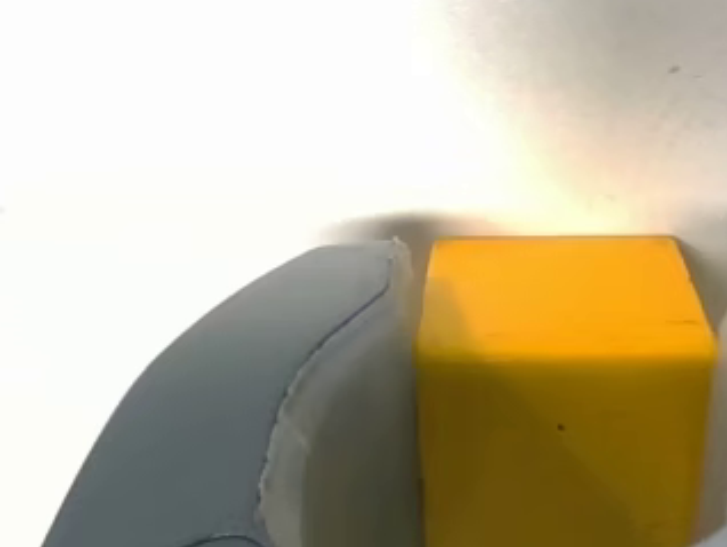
the yellow cube at (561, 403) compared to the spot at pixel (378, 97), nearer	The yellow cube at (561, 403)
the yellow cube at (561, 403) to the spot at pixel (241, 97) straight line	3 inches
closer to viewer the spot at pixel (241, 97) vs the spot at pixel (51, 326)	The spot at pixel (241, 97)
camera-to-spot at pixel (517, 53) distance	6 inches
the spot at pixel (444, 326)/the spot at pixel (264, 506) farther from lens	The spot at pixel (444, 326)
